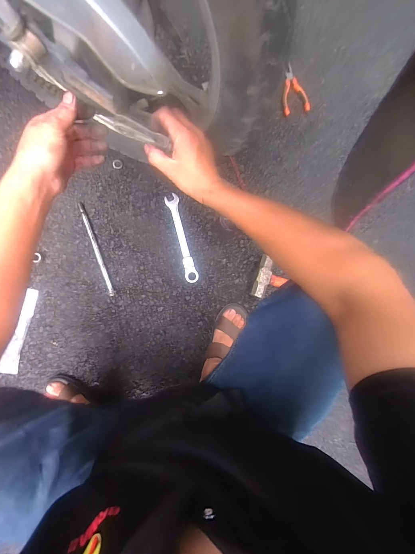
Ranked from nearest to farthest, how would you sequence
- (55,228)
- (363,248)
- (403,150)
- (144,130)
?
(403,150) → (363,248) → (144,130) → (55,228)

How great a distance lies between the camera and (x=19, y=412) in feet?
1.162

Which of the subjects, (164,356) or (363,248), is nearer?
(363,248)

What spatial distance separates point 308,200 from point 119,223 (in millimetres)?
535

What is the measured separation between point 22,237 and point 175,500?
305 mm

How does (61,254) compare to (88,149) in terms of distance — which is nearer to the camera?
(88,149)

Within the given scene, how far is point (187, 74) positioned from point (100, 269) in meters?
0.481

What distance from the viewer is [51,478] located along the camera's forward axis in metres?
0.344

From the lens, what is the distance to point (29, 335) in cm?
65.6

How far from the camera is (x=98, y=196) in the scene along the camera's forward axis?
667mm

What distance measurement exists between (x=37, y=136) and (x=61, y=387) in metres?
0.586

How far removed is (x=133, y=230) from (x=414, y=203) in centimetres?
82.7

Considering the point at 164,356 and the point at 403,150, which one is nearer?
the point at 403,150

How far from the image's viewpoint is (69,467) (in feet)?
1.188

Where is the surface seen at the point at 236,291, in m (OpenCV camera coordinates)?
(0.082, 0.042, 0.714)

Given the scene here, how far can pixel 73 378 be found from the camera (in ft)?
2.180

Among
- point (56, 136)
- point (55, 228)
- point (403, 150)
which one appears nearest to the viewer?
point (403, 150)

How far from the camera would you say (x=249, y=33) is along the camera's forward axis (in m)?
0.274

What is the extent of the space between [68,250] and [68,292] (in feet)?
0.369

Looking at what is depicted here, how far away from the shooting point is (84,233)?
26.19 inches

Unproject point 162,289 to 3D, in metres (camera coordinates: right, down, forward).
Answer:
(-0.125, 0.034, 0.693)

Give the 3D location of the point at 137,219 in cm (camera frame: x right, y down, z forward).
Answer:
(-18.9, -15.4, 67.9)

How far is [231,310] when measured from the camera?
0.673 meters
